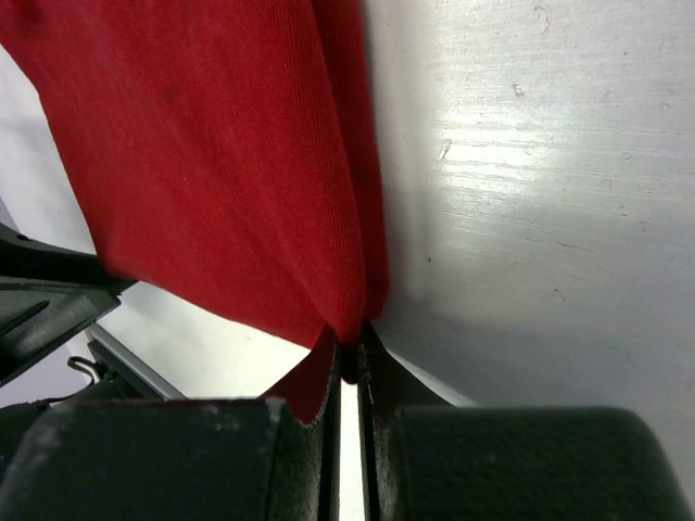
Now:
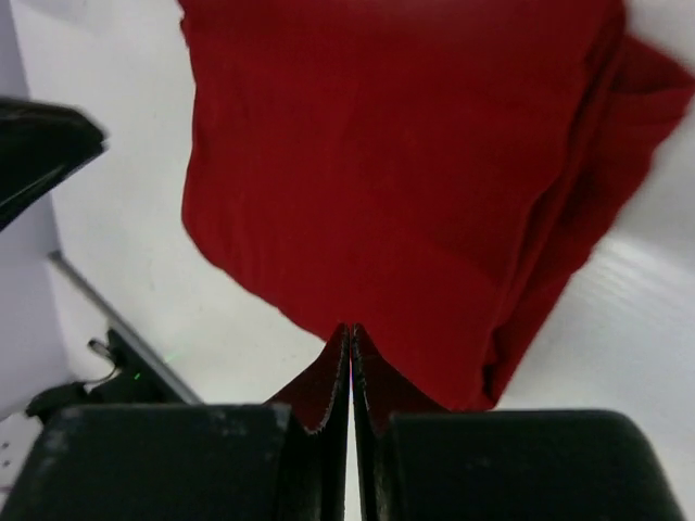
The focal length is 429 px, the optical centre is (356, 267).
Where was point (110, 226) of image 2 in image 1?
[33, 197]
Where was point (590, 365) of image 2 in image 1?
out of view
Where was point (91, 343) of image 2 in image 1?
[72, 360]
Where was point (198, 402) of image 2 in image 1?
[169, 390]
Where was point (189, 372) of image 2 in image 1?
[147, 350]
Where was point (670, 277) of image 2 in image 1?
out of view
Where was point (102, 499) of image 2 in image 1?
on the gripper
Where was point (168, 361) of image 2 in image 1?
[134, 349]
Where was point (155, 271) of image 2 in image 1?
[69, 221]
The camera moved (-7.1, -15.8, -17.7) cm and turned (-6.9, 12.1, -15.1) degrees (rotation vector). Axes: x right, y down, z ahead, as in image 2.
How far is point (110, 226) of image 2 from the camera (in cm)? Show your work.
In image 1: (33, 197)
Lens distortion: small
Corrected for the turn = (33, 197) rotated by (6.9, -12.1, 15.1) degrees = (-110, 2)
Disparity in y = 2 − 226 = -224 px
Pixels from centre = 2 − 267 = -265 px
Depth = (focal length × move down − pixels from centre × move ahead) / disparity = (429 × (-15.8) − (-265) × (-17.7)) / (-224) = (-6778.2 − 4690.5) / (-224) = -11468.7 / (-224) = 51.2 cm
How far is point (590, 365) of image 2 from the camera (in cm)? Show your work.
In image 1: out of view, so can't triangulate
Estimated depth ≈ 20.9 cm
